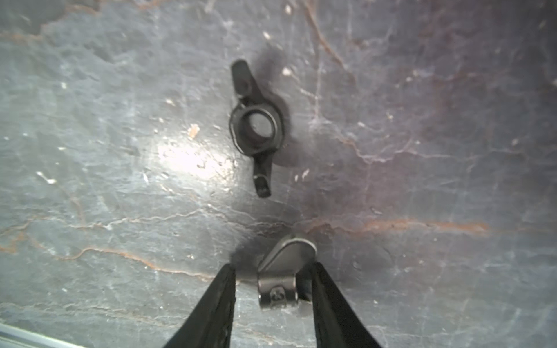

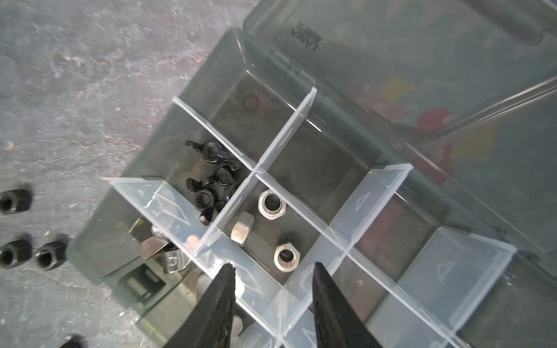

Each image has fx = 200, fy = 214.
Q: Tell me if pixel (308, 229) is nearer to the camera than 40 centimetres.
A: yes
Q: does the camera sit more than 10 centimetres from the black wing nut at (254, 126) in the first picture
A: no
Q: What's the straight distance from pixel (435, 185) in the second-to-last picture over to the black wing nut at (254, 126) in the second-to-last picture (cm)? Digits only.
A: 7.7
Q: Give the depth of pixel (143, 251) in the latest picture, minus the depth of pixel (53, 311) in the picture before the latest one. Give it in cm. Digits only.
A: 4.9
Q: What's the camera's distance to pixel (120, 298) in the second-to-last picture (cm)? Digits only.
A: 11.2
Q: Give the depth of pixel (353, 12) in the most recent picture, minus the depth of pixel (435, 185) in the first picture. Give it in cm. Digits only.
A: 10.0
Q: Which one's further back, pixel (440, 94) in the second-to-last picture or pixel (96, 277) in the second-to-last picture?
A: pixel (96, 277) in the second-to-last picture
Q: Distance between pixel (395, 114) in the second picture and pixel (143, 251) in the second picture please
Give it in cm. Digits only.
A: 24.9
